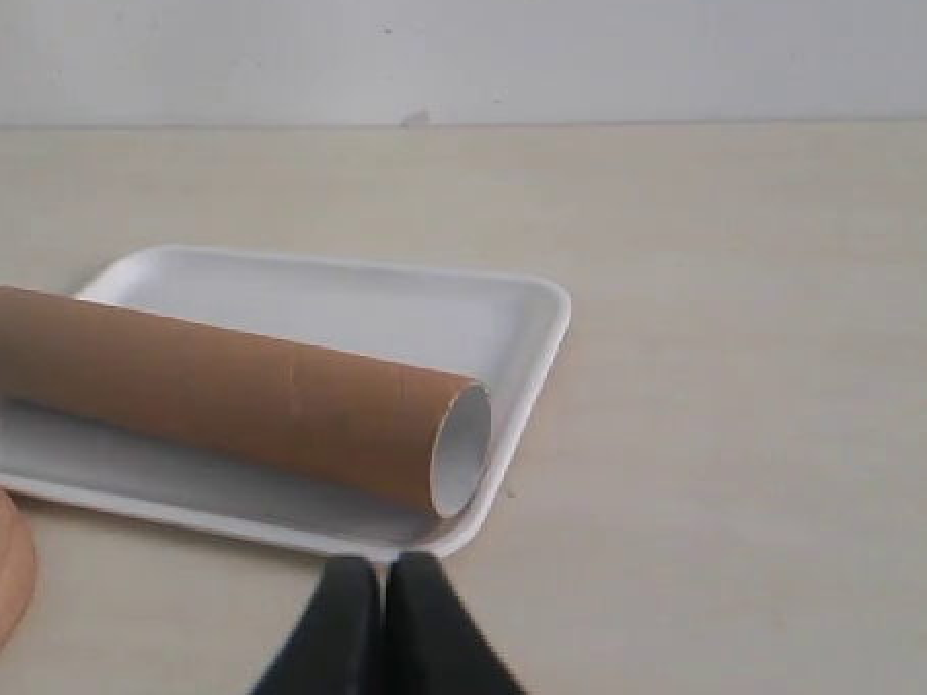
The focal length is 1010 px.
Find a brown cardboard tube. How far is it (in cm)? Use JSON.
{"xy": [395, 430], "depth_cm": 35.5}
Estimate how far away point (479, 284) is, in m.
0.514
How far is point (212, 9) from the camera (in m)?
0.709
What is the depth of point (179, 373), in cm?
40.1
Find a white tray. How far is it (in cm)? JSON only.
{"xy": [496, 327], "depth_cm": 48.9}
